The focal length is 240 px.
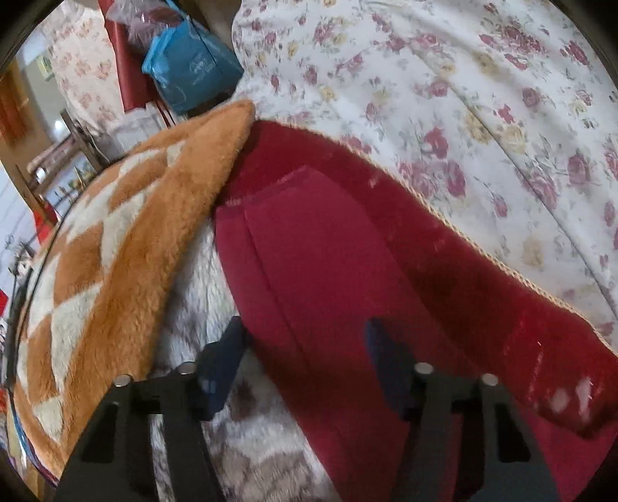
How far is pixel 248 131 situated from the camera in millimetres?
171

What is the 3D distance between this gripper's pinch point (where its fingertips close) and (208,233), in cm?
7.6

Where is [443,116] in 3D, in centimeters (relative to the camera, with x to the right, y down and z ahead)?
(11.3, -11.7, 14.4)

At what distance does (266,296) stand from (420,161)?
168 mm

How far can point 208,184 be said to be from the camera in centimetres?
13.7

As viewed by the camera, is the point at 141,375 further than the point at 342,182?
No

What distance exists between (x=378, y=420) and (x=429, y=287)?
0.095 m

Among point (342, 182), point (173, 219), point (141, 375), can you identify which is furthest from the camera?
point (342, 182)

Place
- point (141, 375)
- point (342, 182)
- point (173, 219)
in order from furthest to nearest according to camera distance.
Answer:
point (342, 182), point (173, 219), point (141, 375)

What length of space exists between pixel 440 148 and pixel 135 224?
237 mm

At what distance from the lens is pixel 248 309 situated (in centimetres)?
11.6

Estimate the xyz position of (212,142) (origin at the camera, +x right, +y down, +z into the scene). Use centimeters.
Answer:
(-7.0, -8.7, 15.3)

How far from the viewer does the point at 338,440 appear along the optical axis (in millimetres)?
95

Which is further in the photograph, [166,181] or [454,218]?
[454,218]

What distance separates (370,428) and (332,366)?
0.041 metres

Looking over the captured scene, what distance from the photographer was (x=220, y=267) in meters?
0.125

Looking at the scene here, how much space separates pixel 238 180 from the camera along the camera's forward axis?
0.483 feet

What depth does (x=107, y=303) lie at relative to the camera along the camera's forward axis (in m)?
0.099

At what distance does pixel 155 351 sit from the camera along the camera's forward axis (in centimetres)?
10.3

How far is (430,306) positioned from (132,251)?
0.194 m

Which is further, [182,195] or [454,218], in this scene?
[454,218]

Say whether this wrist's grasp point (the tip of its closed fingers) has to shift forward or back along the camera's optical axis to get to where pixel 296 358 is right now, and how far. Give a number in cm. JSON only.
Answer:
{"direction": "back", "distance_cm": 2.2}

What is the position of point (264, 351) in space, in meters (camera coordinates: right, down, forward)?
(-0.021, 0.047, 0.112)

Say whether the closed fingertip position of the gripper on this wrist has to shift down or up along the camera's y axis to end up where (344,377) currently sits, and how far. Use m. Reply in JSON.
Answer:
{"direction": "down", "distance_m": 0.024}

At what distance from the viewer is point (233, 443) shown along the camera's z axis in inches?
4.15

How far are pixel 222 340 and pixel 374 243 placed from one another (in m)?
0.101

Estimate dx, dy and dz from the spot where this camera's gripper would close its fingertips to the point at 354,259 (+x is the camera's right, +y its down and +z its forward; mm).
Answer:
(28, -35, 2)
